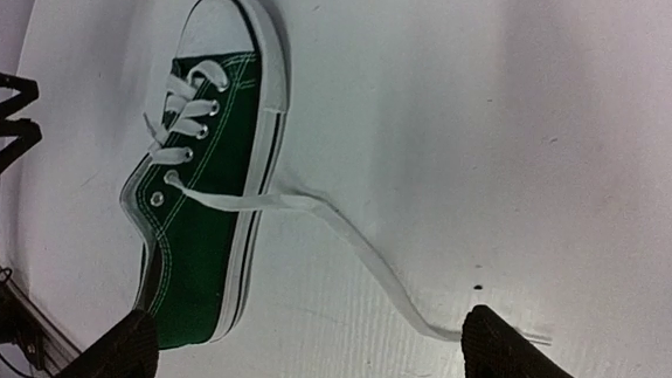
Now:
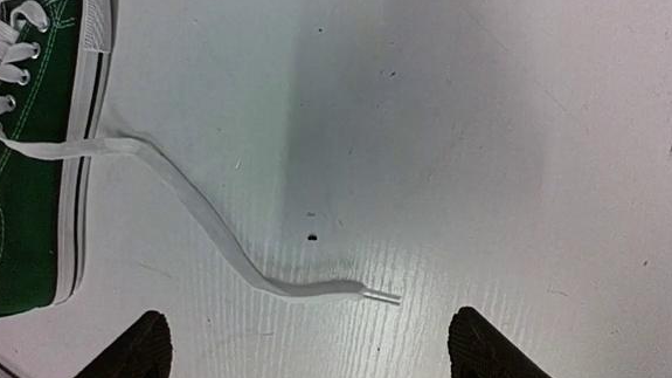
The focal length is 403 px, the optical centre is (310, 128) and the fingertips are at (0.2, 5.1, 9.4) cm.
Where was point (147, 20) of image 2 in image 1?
[323, 85]
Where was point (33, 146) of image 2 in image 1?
[211, 197]
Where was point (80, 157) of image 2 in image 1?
[253, 210]
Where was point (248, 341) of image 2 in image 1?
out of view
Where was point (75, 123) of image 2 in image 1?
[253, 178]
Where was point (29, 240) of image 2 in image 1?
[196, 281]
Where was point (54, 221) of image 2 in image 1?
[224, 266]
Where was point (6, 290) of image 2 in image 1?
[165, 326]
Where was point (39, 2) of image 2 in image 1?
[218, 63]
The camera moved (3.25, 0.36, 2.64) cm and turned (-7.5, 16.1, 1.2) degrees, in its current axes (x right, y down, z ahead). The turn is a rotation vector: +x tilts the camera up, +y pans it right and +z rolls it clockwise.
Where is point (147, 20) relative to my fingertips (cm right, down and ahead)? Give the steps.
Same point in image 1: (323, 85)
Lens distortion: too large to triangulate
Estimated depth: about 22.2 cm
Right of the camera: about -9.7 cm
Down from the camera: about -6.5 cm
From the fingertips = (right, down, depth) - fingertips = (-9.7, -6.5, 22.2) - (0.2, 5.1, 9.4) = (-9.9, -11.6, 12.8) cm
Between the fingers? no
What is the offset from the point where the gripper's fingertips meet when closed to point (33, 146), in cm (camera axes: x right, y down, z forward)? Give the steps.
Same point in image 1: (211, 197)
Lens distortion: too large to triangulate
Estimated depth: about 19.4 cm
Right of the camera: about -15.9 cm
Down from the camera: about 1.0 cm
From the fingertips = (right, down, depth) - fingertips = (-15.9, 1.0, 19.4) - (0.2, 5.1, 9.4) = (-16.1, -4.1, 10.0) cm
Between the fingers? no
